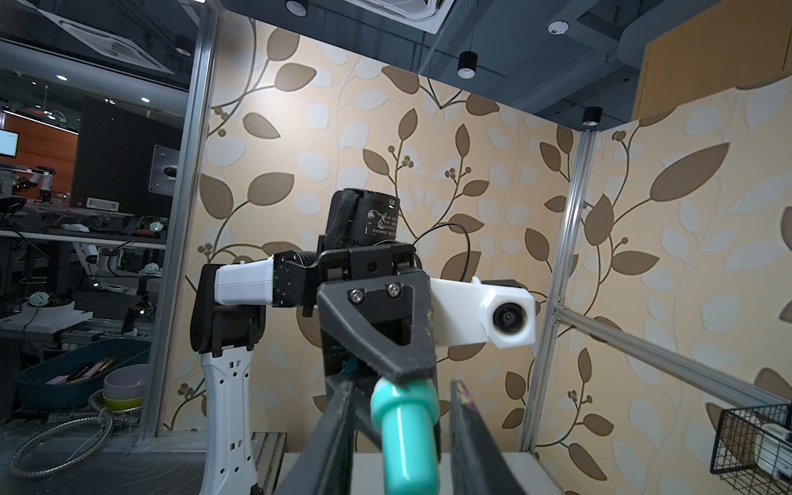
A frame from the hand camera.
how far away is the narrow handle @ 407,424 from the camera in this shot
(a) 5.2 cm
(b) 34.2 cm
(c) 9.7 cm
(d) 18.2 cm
c
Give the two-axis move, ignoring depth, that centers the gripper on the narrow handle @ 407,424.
0.1 cm right and 0.9 cm down
